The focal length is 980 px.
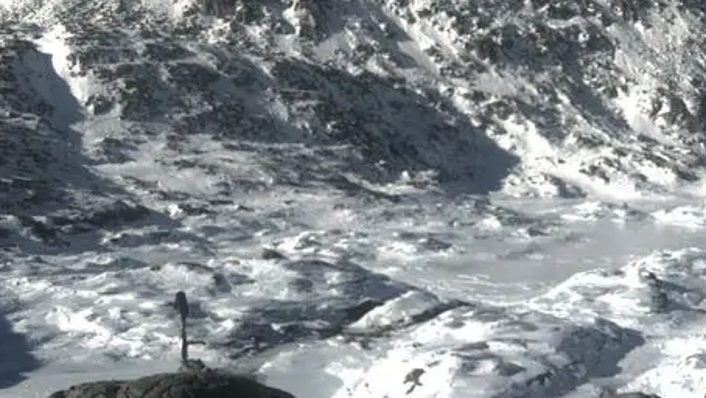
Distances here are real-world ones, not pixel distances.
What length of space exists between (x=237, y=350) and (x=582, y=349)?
16.0 metres

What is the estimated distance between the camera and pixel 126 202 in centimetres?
7481

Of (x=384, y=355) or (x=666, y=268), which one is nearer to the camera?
(x=384, y=355)

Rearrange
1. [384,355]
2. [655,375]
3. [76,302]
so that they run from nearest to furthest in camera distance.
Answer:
[655,375], [384,355], [76,302]

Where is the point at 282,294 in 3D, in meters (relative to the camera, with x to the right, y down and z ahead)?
(-3.92, 5.31, 54.99)

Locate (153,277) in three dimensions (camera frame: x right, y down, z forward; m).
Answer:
(-11.62, 4.55, 57.73)

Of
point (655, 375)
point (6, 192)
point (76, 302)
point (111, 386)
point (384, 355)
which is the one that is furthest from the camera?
point (6, 192)

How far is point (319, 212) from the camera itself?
79039mm

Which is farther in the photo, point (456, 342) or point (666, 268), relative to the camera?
point (666, 268)

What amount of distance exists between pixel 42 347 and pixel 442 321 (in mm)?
19033

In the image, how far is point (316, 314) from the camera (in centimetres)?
5166

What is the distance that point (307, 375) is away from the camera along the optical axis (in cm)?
4311

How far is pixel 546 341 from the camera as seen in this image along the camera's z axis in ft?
140

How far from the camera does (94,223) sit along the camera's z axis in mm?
70434

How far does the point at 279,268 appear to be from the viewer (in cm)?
5927

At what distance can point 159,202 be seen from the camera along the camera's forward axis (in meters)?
77.3

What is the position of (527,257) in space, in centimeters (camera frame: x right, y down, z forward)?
(1230, 409, 6840)

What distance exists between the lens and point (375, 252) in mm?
67049

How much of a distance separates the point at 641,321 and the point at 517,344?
371 inches

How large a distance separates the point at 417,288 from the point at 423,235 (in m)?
15.0

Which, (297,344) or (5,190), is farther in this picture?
(5,190)

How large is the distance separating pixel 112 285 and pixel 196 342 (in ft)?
33.9

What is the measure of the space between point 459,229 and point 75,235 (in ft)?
93.1
